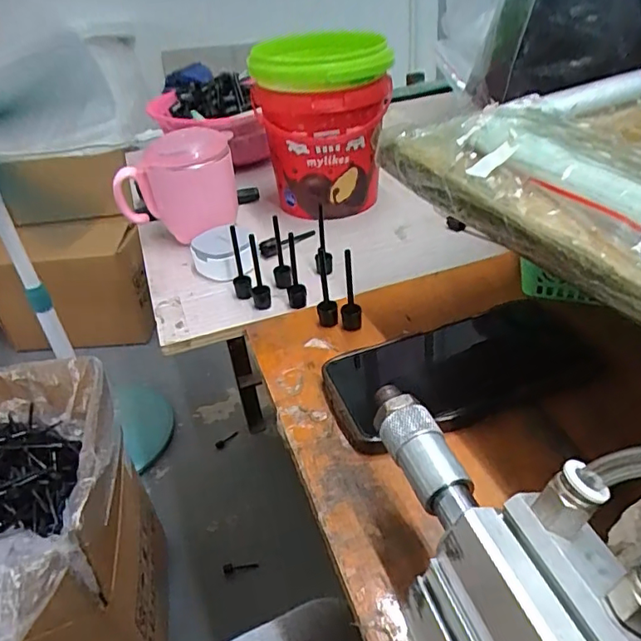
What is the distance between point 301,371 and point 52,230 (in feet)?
4.511

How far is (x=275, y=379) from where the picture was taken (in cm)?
36.9

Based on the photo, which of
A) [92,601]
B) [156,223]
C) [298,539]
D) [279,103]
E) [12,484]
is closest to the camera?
[279,103]

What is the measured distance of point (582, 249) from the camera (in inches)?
8.51

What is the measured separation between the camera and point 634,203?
211 millimetres

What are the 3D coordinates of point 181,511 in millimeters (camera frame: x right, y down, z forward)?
(-287, 393, 1124)

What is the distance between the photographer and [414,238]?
1.683 feet

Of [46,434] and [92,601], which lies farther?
[46,434]

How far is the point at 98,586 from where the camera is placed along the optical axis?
651mm

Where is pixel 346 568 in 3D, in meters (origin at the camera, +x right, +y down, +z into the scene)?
(0.012, 0.118, 0.260)

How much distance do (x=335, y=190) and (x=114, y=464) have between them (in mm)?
430

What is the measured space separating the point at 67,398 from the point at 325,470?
0.656m

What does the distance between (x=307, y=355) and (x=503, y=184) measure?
0.593 feet

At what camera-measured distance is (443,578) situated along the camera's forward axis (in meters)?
0.176

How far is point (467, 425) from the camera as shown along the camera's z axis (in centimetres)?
31.9

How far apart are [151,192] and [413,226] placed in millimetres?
255

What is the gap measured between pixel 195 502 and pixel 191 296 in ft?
2.629

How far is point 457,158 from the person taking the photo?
0.956 feet

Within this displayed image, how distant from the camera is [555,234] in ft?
0.741

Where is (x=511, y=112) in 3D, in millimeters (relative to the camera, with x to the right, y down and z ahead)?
(105, -115, 300)

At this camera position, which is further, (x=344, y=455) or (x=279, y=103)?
(x=279, y=103)

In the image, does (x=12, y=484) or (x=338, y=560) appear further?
(x=12, y=484)

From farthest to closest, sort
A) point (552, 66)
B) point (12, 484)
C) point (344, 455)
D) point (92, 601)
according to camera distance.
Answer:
point (12, 484) → point (92, 601) → point (552, 66) → point (344, 455)
